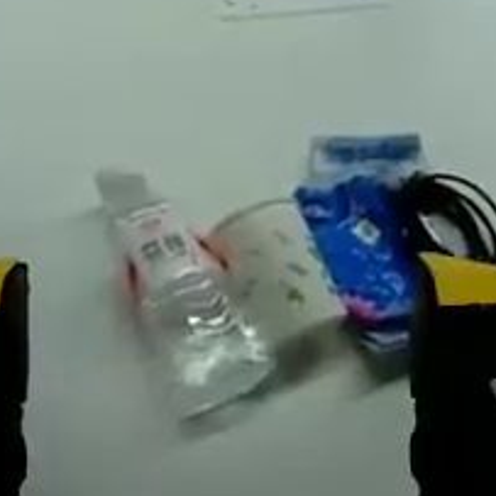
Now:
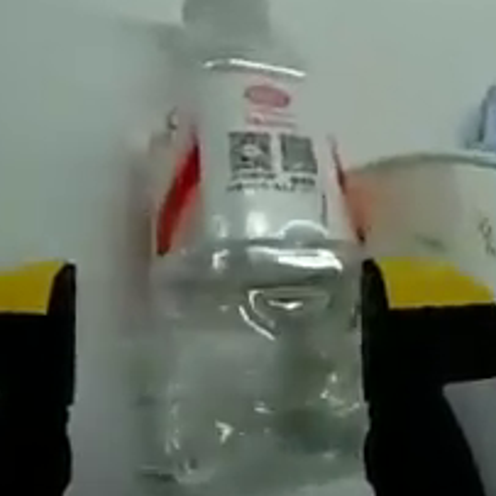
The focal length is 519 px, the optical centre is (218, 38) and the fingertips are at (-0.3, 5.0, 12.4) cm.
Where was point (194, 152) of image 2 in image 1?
[130, 262]
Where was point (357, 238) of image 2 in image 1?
[221, 265]
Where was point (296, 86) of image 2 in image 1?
[163, 212]
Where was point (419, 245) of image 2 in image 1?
[250, 256]
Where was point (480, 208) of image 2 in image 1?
[273, 226]
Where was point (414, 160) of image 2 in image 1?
[230, 219]
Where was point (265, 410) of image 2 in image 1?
[222, 365]
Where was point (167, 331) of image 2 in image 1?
[165, 353]
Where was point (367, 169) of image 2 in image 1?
[213, 233]
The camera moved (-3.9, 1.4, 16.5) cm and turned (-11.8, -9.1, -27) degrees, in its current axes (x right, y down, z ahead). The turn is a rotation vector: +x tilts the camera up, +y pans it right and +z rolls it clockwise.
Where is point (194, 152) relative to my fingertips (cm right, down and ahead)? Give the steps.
Match in image 1: (130, 262)
Lens distortion: too large to triangulate
Depth ~ 13.1 cm
Right of the camera = (x - centre x) * depth / focal length = (194 - 218) * 13.1 / 519 = -0.6 cm
Down from the camera = (y - centre y) * depth / focal length = (152 - 38) * 13.1 / 519 = 2.9 cm
Offset = (right, down, depth) - fingertips = (-0.6, 2.9, 13.1) - (-0.3, 5.0, 12.4) = (-0.3, -2.1, 0.7) cm
Would the fingertips close on that exact spot? no
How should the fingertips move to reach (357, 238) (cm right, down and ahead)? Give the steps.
Match in image 1: (221, 265)
Lens distortion: too large to triangulate
Depth ~ 13.3 cm
Right of the camera ~ 3.9 cm
Down from the camera ~ 5.5 cm
Offset = (right, down, depth) - fingertips = (3.9, 5.5, 13.3) - (-0.3, 5.0, 12.4) = (4.2, 0.5, 0.9) cm
Would the fingertips close on that exact spot? maybe
